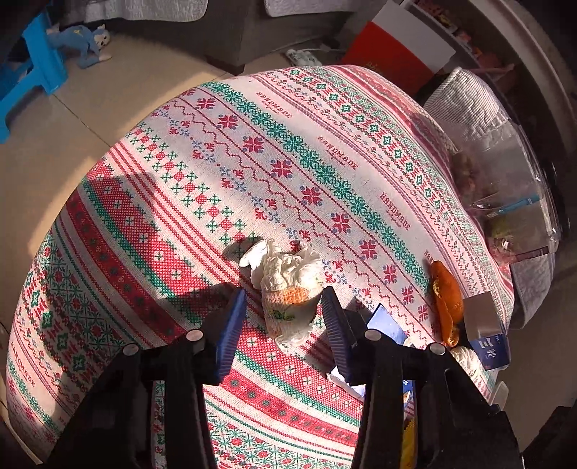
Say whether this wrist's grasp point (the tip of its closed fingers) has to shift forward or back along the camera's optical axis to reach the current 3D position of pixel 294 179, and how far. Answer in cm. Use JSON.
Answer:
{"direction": "forward", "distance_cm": 2.1}

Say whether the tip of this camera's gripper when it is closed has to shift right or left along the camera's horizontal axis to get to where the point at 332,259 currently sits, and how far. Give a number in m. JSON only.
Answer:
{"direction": "right", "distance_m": 0.032}

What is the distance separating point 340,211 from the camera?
15.6 centimetres

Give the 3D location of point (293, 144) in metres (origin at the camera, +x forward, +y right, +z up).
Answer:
(0.157, 0.007, 0.071)

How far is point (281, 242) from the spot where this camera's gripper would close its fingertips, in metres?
0.033

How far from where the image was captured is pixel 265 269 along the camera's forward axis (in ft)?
0.381

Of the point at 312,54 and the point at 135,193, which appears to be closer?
the point at 135,193

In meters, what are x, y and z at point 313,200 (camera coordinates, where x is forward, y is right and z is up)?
(0.151, 0.020, 0.026)

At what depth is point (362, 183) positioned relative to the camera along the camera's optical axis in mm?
168

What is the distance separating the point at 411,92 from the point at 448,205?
18.69 inches

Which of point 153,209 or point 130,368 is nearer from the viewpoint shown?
point 130,368

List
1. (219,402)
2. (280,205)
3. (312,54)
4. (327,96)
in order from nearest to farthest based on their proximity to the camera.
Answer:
(219,402) → (280,205) → (327,96) → (312,54)

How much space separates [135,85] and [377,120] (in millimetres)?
635

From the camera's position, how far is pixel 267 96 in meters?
0.169

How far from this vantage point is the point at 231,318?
88mm

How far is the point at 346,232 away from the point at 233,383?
12.4 centimetres

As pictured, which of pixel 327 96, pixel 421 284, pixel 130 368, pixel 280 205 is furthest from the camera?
pixel 327 96

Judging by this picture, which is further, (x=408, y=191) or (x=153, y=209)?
(x=408, y=191)

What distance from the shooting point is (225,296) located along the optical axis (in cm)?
11.9

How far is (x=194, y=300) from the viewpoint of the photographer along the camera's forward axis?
0.368 ft

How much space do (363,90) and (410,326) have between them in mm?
257

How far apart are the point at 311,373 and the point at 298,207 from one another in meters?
0.108

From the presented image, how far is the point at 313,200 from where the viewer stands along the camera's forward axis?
15.1 centimetres

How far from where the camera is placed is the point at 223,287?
12.0cm

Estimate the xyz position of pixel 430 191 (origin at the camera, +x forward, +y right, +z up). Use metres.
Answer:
(0.201, 0.160, 0.052)

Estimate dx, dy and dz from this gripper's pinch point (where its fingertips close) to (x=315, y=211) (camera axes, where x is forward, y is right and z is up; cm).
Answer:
(1.8, 2.1, 5.3)

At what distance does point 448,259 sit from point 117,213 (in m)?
0.285
